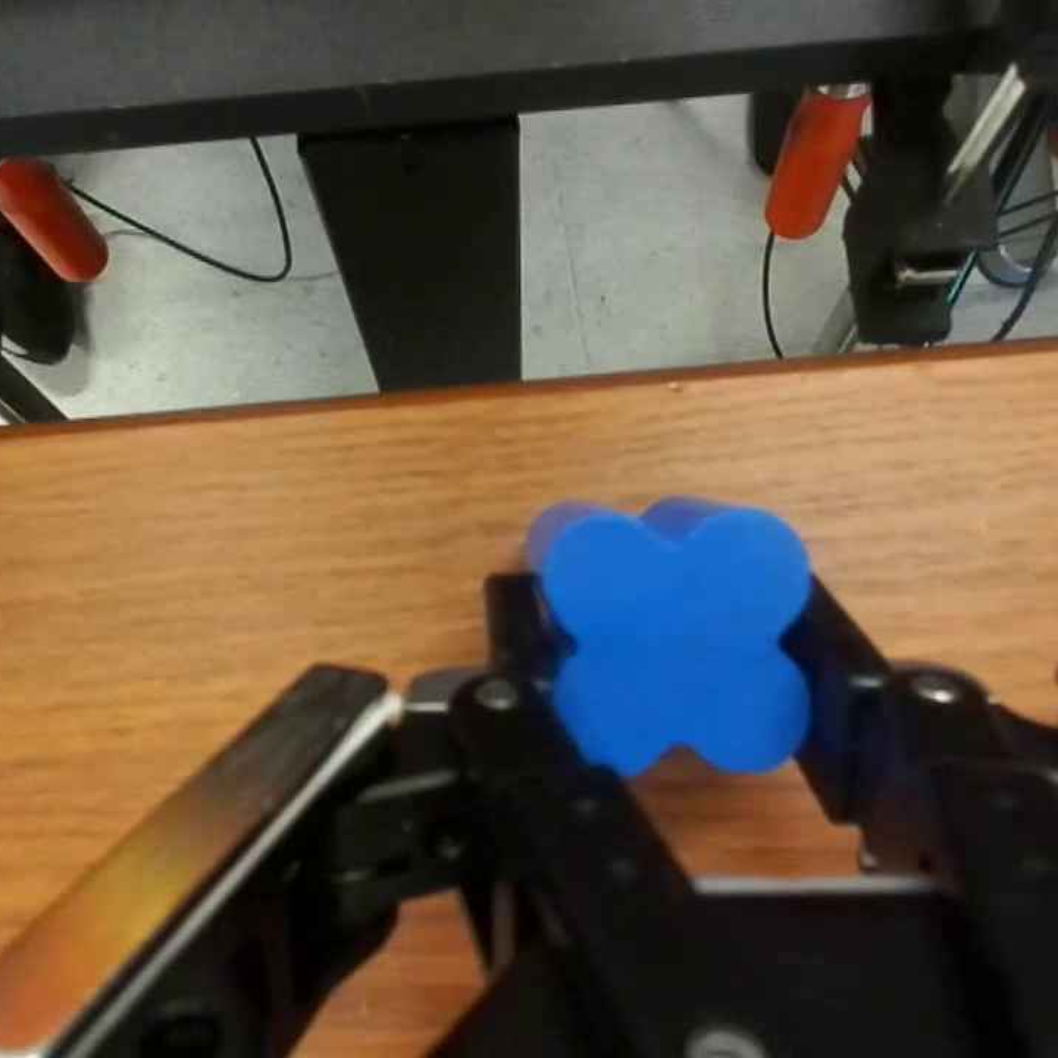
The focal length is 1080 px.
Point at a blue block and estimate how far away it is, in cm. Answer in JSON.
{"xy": [678, 585], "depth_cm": 15.5}
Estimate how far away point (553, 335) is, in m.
1.05
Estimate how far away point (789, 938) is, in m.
0.09
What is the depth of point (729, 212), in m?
1.07
